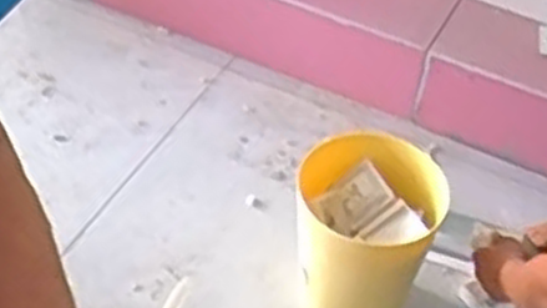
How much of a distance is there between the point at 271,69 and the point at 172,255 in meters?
0.436

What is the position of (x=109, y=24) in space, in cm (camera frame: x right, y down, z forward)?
(-30.8, -24.2, 187.6)

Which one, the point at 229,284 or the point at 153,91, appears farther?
the point at 153,91

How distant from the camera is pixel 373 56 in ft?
5.960

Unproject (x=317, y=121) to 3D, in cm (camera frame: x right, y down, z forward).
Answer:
(8.3, -6.1, 187.0)

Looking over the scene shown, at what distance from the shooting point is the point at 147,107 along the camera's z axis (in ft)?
5.945

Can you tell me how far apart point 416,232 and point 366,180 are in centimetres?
11.4

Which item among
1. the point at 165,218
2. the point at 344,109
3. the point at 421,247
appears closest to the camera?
the point at 421,247

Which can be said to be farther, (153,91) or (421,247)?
(153,91)

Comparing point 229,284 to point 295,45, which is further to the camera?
point 295,45

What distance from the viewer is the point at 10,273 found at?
36.1cm

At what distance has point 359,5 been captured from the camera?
182.3 cm

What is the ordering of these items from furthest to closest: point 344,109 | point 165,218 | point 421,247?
point 344,109, point 165,218, point 421,247

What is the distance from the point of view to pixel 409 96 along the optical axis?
1.812m

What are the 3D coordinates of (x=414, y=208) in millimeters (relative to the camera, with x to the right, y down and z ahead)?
(209, 82, 1464)

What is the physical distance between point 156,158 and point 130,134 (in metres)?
0.086

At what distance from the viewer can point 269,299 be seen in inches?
62.07

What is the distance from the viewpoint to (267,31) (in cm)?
189.0

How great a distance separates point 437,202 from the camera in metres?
1.454

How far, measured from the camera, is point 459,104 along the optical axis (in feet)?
5.829

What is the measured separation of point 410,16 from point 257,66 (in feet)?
1.000

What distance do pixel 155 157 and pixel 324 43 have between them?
1.258 ft

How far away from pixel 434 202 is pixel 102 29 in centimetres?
74.6
